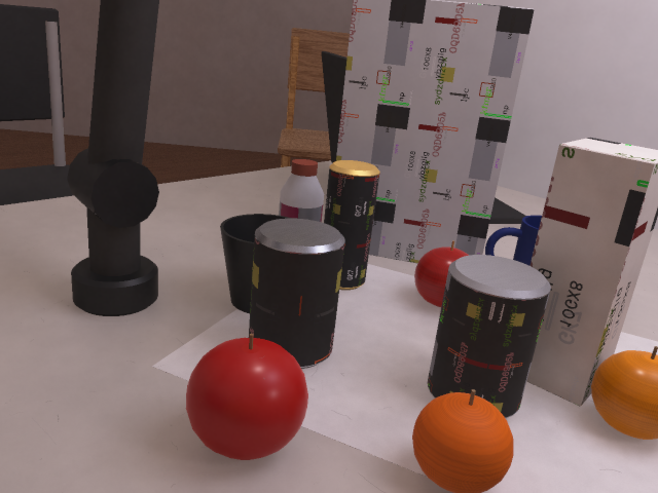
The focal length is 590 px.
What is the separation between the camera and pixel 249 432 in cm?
34.8

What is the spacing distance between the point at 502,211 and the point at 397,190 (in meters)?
0.32

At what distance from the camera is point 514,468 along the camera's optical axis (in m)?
0.40

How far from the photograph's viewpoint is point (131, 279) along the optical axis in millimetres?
533

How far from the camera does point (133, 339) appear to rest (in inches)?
19.84

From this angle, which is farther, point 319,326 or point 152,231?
point 152,231

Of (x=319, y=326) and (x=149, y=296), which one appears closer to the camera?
(x=319, y=326)

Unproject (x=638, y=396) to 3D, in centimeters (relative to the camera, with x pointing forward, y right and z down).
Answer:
(42.0, 22.0, 10.7)

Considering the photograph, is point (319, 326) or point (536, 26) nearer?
point (319, 326)

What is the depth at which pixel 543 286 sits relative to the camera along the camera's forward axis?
0.42m

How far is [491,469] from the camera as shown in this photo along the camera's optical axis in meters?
0.35

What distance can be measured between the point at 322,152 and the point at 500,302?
169.2cm

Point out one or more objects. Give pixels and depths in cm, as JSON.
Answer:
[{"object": "box", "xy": [431, 116], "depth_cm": 67.5}, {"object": "can", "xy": [353, 215], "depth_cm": 60.6}]

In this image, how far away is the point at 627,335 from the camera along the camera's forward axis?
1.999ft

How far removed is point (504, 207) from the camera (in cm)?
97.8

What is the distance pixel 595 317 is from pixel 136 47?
42.4cm

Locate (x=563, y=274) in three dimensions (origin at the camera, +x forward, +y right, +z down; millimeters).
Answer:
(465, 185, 22)

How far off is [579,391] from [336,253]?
226mm
